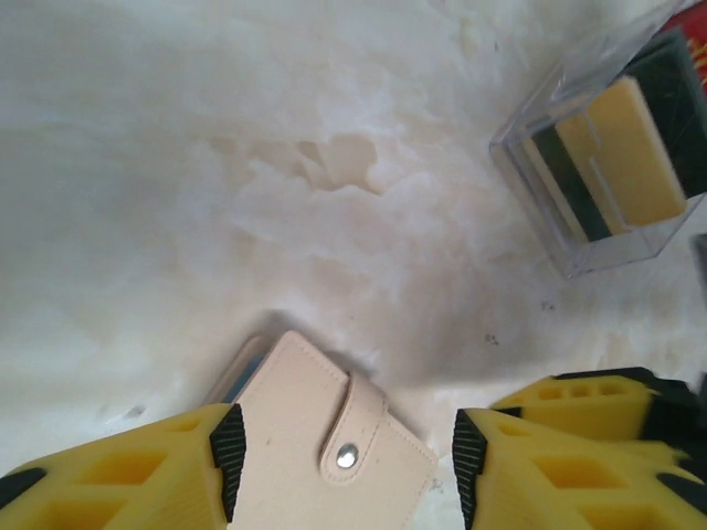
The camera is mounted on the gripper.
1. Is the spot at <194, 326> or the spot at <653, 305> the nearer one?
the spot at <194, 326>
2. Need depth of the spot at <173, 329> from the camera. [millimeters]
approximately 158 millimetres
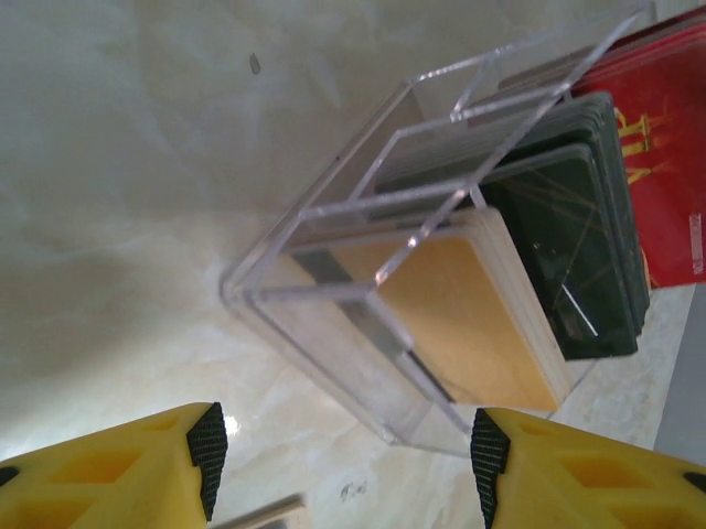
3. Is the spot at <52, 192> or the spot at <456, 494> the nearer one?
the spot at <52, 192>
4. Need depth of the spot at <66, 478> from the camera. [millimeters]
approximately 64 millimetres
